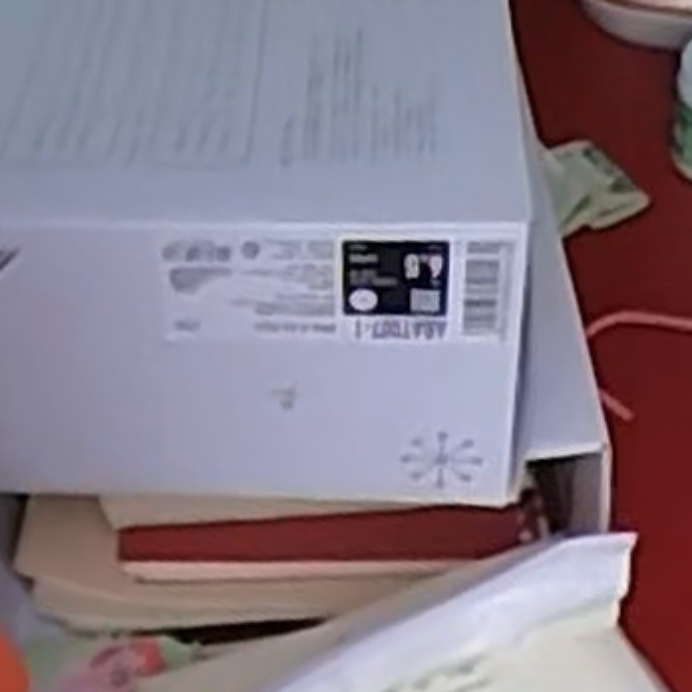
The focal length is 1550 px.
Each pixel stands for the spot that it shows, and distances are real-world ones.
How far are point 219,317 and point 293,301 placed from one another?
0.02 m

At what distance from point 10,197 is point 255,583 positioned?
0.829ft

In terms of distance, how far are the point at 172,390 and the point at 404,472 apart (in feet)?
0.28

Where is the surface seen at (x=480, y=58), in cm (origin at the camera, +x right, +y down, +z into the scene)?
(4.7, -10.0, 53.6)

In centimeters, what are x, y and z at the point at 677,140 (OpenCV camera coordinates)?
(18.4, -11.5, 87.4)

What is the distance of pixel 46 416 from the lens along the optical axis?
0.52 meters

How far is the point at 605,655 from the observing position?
22.51 inches

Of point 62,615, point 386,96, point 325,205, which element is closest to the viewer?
point 325,205

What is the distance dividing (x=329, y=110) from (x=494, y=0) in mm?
96

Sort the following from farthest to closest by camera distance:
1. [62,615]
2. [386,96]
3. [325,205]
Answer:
[62,615] → [386,96] → [325,205]

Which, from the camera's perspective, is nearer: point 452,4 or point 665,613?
point 452,4

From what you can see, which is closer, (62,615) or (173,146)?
(173,146)

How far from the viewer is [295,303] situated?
1.591 feet

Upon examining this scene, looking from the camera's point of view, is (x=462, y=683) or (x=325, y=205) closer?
(x=325, y=205)

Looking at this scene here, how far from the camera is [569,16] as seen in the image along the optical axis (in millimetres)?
1008

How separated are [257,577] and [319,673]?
0.399ft

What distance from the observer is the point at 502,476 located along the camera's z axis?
53.7 cm

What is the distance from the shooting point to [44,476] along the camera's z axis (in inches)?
21.32

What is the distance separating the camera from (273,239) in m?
0.47

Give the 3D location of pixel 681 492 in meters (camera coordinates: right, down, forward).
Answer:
(0.150, 0.064, 0.724)

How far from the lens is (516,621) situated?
56.9cm

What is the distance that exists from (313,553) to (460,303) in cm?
22.2

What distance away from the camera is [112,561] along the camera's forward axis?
26.18 inches
